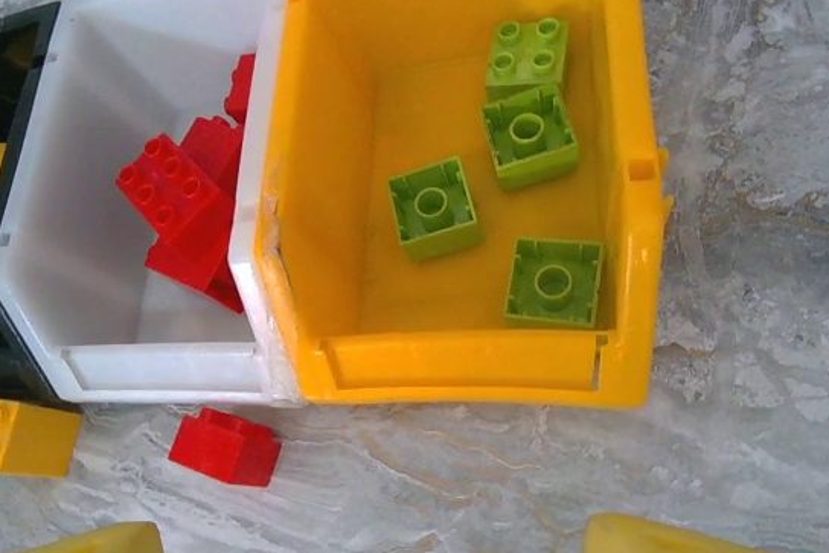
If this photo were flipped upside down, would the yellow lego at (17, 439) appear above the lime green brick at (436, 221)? yes
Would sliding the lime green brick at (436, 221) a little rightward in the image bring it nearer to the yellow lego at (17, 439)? no
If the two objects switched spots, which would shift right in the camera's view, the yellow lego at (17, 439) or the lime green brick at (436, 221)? the yellow lego
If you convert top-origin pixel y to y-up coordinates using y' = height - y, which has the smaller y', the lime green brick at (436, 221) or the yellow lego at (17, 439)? the yellow lego
